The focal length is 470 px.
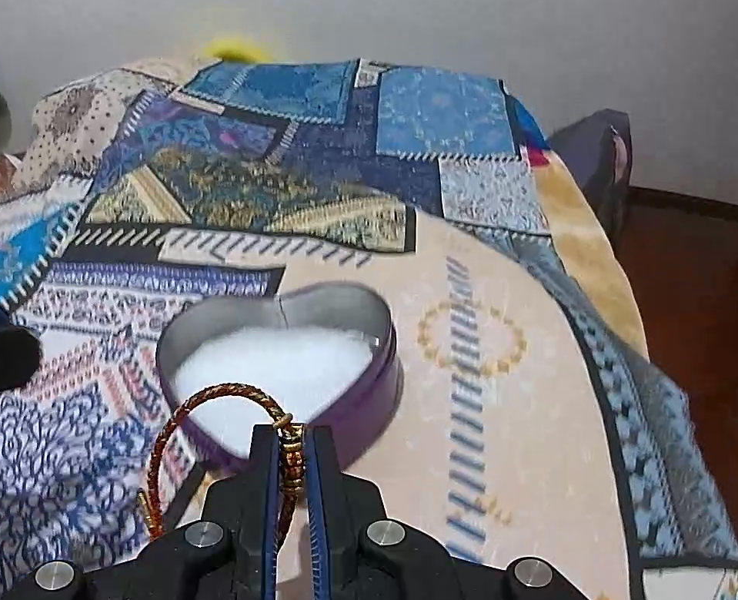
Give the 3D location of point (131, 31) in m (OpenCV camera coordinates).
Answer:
(-0.693, -0.855, 1.176)

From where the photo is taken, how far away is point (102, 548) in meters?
0.14

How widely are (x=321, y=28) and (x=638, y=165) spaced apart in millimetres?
1175

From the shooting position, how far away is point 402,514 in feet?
0.50

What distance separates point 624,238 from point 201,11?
1.50 m

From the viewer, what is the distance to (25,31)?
109.9 cm

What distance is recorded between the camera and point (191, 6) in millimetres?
1147

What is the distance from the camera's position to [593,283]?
44.2cm

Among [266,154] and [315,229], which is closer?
[315,229]

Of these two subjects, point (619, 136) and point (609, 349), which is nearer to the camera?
point (609, 349)

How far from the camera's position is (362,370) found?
17.0cm

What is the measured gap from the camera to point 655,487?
160 mm

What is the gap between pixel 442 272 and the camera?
0.27m

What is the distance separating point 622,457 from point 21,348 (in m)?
0.22

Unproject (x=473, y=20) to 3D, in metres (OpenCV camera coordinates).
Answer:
(0.339, -0.807, 1.199)

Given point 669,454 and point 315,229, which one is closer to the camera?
point 669,454

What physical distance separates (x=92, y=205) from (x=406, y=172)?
0.38m
